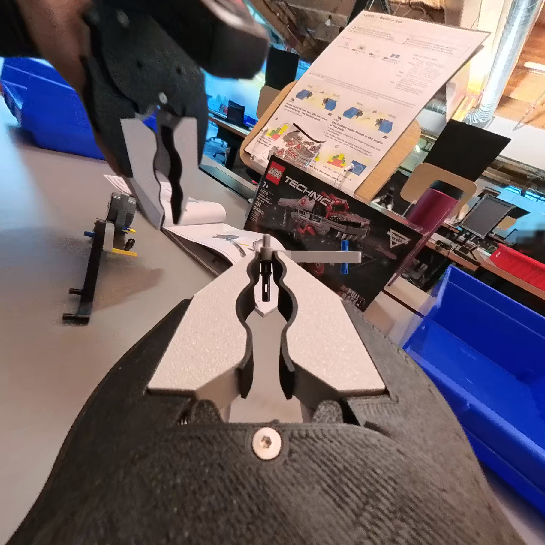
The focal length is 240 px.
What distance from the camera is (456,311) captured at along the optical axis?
438 mm

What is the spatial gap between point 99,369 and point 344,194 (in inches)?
13.36

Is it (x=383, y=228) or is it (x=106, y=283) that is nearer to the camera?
(x=106, y=283)

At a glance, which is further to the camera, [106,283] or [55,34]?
[106,283]

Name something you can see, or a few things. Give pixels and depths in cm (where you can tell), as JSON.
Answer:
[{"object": "blue pin", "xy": [345, 268], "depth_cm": 17.9}, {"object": "light grey beam", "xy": [320, 257], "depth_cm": 17.3}, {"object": "black beam assembly", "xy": [92, 267], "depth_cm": 21.1}, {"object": "instruction board", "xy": [377, 89], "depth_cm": 50.0}, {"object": "black pin", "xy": [265, 283]}, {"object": "blue bin", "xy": [492, 376], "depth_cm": 37.3}]

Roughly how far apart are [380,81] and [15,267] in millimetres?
657

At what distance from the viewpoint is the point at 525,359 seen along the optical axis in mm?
395

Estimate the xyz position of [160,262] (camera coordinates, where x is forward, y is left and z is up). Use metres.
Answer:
(0.279, 0.132, 0.013)

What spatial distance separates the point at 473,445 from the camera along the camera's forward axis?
22.0 cm

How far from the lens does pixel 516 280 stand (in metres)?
1.28

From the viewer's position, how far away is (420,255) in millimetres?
1569

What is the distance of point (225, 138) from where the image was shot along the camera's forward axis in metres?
2.40

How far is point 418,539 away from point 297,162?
1.823ft

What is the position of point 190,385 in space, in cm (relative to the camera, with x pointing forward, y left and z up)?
(6.3, 2.2, -3.0)

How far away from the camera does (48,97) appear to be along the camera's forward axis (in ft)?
1.18

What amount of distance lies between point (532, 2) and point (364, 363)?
13.347ft

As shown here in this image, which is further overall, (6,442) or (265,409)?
(265,409)

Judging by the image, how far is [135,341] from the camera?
0.19 metres
